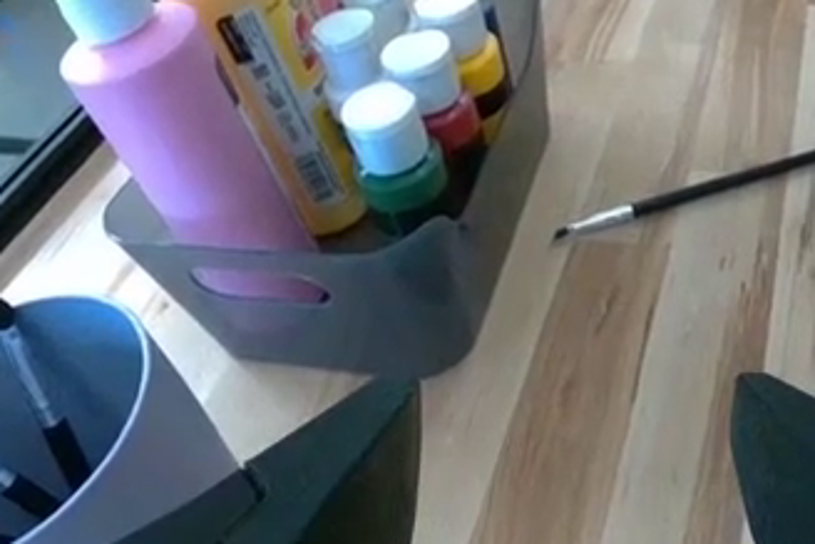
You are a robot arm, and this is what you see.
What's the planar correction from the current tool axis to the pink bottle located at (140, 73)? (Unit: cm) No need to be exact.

To line the gripper up with the pink bottle located at (140, 73) in its own frame, it should move 13 cm to the left and 3 cm up.

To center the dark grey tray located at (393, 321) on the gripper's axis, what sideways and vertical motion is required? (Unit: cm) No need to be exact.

It's 5 cm to the left and 6 cm down in the gripper's frame.

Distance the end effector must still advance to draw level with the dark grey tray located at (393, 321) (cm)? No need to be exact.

Something like 18 cm.

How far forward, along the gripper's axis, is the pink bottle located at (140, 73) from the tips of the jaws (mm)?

About 172 mm, forward only.

